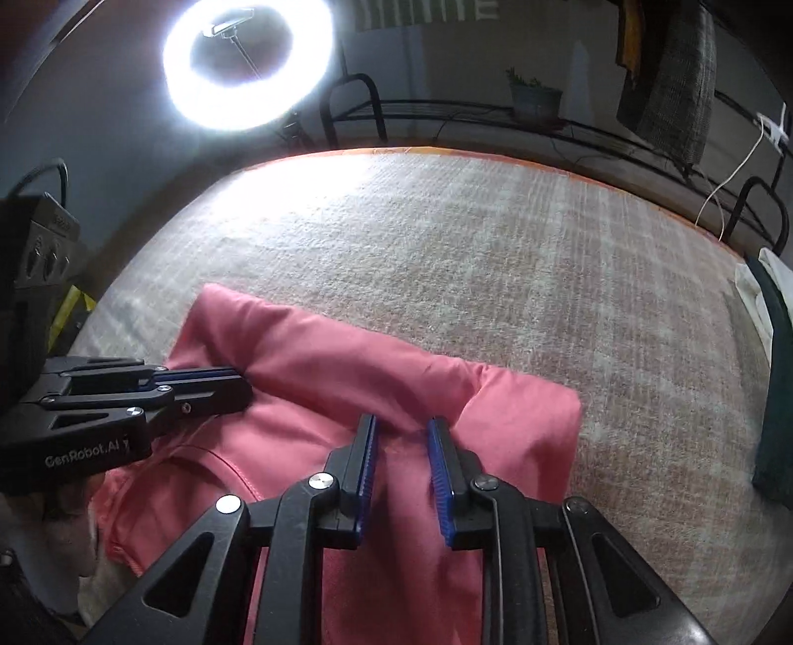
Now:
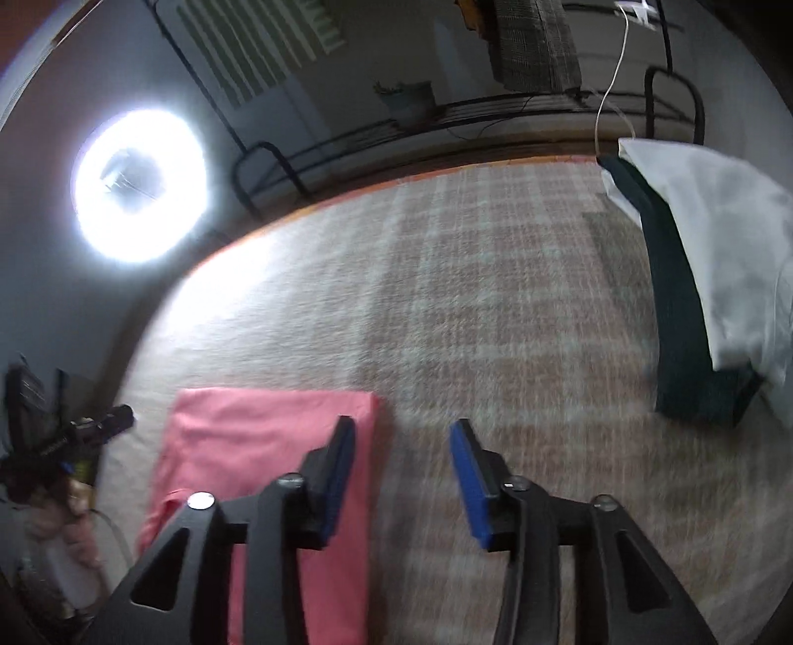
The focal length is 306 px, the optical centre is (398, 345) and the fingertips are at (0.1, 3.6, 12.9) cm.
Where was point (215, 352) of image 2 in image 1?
[280, 254]
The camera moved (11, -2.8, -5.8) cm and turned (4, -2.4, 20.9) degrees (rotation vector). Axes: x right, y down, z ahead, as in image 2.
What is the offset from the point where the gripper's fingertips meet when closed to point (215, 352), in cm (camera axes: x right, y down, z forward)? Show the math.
In image 1: (280, 254)
Lens distortion: too large to triangulate
Depth ≈ 28.5 cm
Right of the camera ≈ -19.6 cm
Down from the camera ≈ 0.7 cm
Offset = (right, down, depth) − fingertips = (-19.6, 0.7, 28.5) − (0.1, 3.6, 12.9) = (-19.7, -2.9, 15.6) cm
Is that point where the fingertips would close? no
